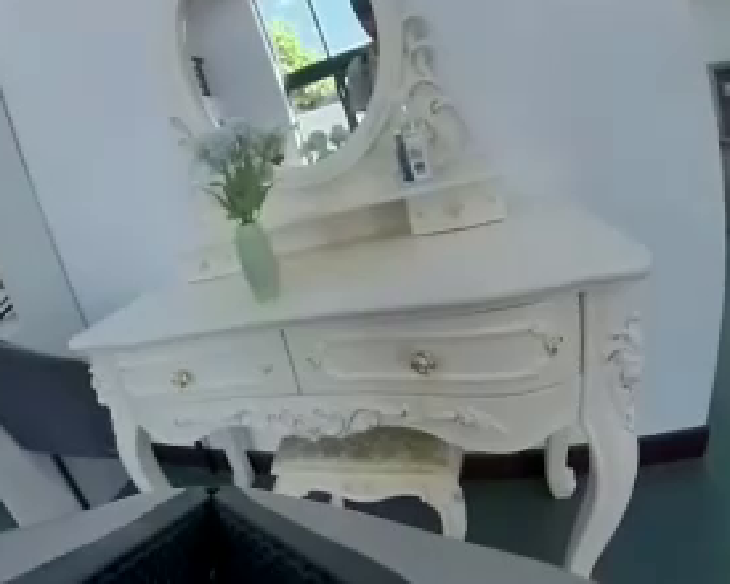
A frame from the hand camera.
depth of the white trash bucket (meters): white trash bucket not visible
the stool depth estimate (meters): 0.740
